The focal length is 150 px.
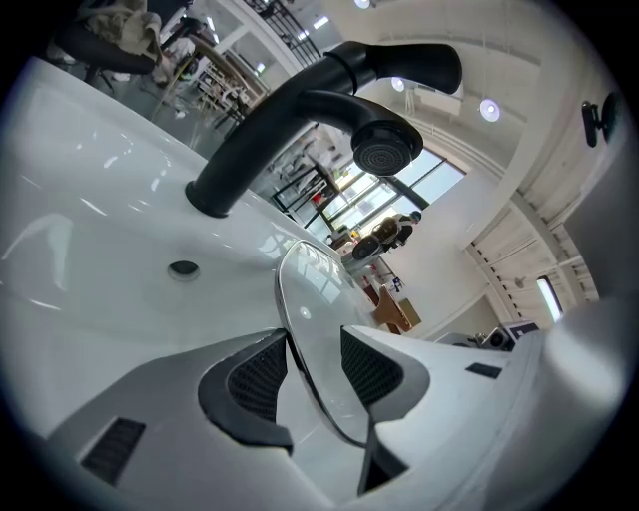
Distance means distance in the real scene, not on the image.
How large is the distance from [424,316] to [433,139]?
511.3cm

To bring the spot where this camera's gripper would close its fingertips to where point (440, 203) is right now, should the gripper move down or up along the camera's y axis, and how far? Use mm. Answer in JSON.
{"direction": "up", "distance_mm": 1251}

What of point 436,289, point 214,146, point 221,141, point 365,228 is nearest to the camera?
point 214,146

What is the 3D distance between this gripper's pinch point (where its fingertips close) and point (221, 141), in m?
2.534

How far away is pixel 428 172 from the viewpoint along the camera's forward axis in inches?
139.84

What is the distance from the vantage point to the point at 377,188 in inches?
169.96

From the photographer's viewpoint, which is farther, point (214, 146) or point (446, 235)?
point (446, 235)

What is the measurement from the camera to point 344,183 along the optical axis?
498.3 centimetres

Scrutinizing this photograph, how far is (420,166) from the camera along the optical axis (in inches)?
146.97

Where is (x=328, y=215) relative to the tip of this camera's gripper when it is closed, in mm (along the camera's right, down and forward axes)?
(462, -1282, 4836)

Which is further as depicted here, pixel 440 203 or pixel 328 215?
pixel 328 215

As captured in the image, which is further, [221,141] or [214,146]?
[221,141]

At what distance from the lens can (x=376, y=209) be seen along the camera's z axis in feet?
13.558

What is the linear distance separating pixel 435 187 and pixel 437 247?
1907 millimetres

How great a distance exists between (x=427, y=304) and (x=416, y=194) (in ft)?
9.707

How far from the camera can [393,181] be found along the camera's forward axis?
4076 millimetres

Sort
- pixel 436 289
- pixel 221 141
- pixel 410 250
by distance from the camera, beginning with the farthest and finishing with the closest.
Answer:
pixel 410 250 > pixel 436 289 > pixel 221 141

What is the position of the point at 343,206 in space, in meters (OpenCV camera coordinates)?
(0.948, -1.492, 4.753)

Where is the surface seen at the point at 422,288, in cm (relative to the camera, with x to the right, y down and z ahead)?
(231.7, 80.5, 277.9)

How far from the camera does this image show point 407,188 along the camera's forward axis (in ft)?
12.478

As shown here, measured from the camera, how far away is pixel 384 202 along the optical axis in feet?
13.374

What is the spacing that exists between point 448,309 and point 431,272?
2.849 ft

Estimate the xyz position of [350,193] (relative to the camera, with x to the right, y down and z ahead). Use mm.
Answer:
(1204, -1962, 4771)

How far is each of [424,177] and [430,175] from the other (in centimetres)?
20.3

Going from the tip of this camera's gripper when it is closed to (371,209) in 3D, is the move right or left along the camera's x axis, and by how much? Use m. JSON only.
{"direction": "right", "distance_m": 1.690}

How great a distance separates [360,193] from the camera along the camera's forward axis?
456.0cm

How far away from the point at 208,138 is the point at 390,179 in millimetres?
4712
